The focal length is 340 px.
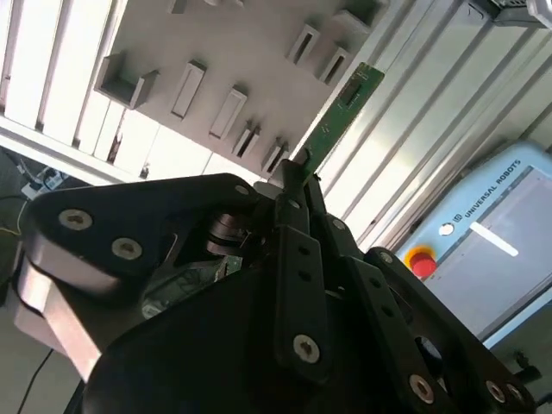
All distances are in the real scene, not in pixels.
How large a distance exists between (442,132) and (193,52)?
277 mm

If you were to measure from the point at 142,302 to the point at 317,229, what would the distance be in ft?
0.24

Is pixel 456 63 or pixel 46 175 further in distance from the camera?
pixel 46 175

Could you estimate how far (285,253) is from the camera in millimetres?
90

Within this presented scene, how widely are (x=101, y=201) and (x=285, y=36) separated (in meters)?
0.29

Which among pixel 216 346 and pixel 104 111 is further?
pixel 104 111

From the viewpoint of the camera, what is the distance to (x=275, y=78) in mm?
341

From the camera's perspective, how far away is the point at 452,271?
0.44 m

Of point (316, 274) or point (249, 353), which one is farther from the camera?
point (316, 274)

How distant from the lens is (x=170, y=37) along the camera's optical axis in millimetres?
320

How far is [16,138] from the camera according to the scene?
0.38 m

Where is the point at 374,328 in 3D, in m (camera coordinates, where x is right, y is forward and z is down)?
(0.023, 0.079, 0.029)

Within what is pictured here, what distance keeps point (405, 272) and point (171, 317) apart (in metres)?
0.09

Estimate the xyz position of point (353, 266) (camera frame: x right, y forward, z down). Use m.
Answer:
(0.023, 0.102, 0.018)

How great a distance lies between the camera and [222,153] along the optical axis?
1.242 feet

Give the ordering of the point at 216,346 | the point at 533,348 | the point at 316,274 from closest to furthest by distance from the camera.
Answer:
the point at 216,346 → the point at 316,274 → the point at 533,348

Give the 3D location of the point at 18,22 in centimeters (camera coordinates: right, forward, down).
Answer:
(-24.3, 32.0, -17.2)

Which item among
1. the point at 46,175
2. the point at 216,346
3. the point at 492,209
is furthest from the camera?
the point at 46,175

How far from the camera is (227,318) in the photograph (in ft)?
0.24

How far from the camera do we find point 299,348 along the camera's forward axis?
0.213ft

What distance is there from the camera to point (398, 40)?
1.086ft

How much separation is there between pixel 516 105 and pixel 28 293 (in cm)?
44.4

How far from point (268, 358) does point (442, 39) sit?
366 mm
